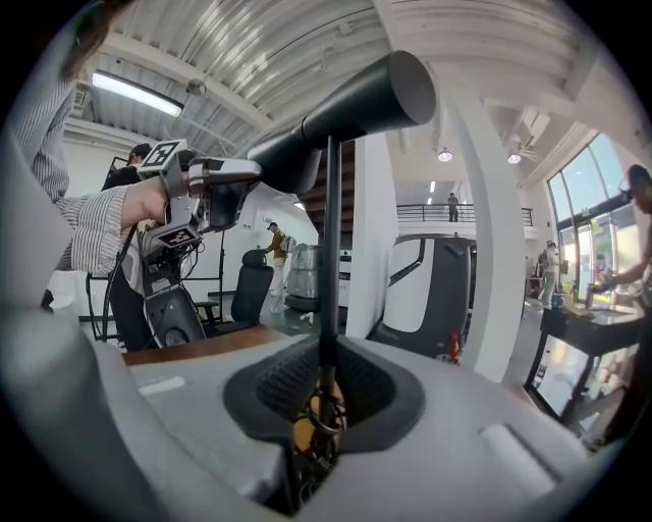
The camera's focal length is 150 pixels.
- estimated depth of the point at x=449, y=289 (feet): 3.1
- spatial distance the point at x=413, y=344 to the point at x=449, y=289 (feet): 1.7
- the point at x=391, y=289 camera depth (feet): 4.2
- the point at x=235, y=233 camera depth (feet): 10.0
